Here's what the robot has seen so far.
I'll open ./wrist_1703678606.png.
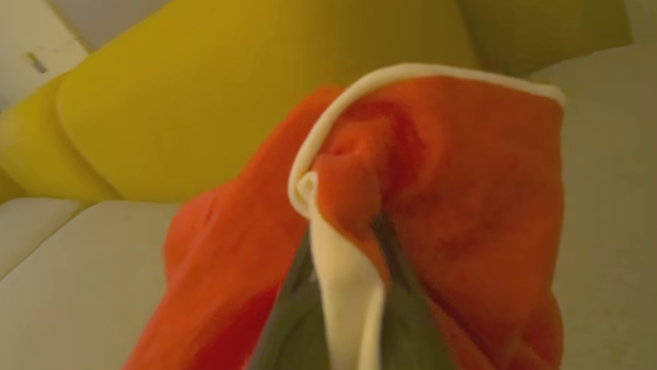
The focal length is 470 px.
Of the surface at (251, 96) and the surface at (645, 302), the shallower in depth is the surface at (645, 302).
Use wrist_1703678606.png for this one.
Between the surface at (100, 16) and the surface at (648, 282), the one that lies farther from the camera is the surface at (100, 16).
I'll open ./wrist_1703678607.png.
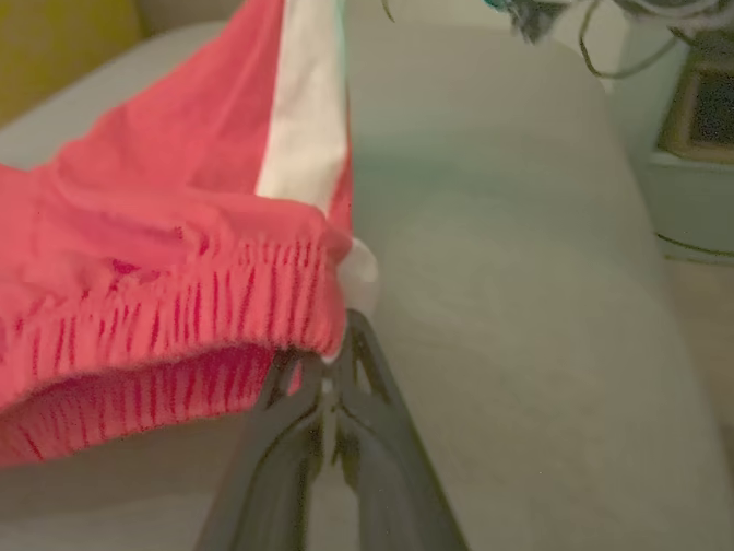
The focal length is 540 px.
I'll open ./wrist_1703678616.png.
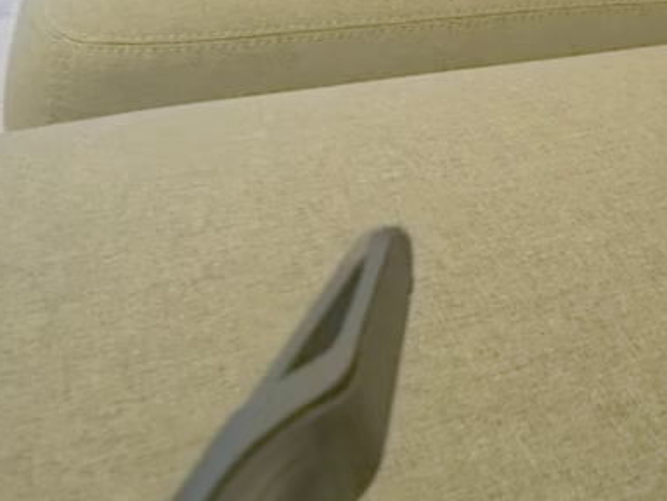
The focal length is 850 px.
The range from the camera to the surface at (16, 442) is 0.8 feet.
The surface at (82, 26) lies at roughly 1.9 feet from the camera.
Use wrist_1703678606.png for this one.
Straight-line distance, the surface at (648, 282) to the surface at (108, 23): 5.4 feet.
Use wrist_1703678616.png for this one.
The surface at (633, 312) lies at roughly 0.8 feet from the camera.
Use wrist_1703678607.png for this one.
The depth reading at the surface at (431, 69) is 1.8 feet.
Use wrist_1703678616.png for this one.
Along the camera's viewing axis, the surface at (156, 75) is 1.8 feet out.
